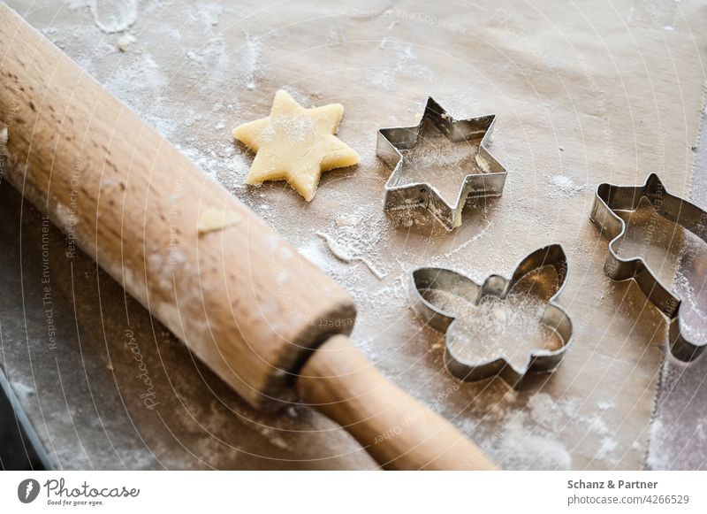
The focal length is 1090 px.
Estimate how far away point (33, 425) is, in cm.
39.1
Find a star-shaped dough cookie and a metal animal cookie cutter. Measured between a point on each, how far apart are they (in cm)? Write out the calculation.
Star-shaped dough cookie: at (295, 144), depth: about 44.7 cm
Metal animal cookie cutter: at (500, 292), depth: about 41.6 cm
Gap in the image plane: about 10.0 cm
Depth gap = 44.7 - 41.6 = 3.1 cm
Straight-line distance = sqrt(gap in the image plane^2 + depth gap^2) = sqrt(10.0^2 + 3.1^2) = 10.5 cm
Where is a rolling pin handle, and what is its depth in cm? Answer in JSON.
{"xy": [383, 413], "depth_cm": 37.0}
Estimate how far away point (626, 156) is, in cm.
46.7
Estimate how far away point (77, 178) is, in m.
0.397
